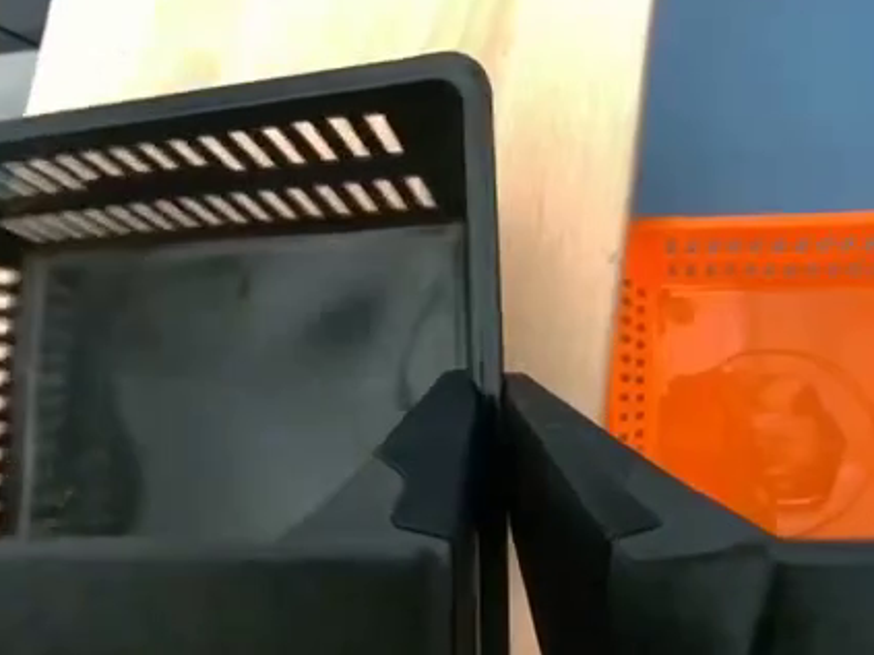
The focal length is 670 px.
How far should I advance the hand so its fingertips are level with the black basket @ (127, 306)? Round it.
6cm forward.
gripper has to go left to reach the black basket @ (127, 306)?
Yes.
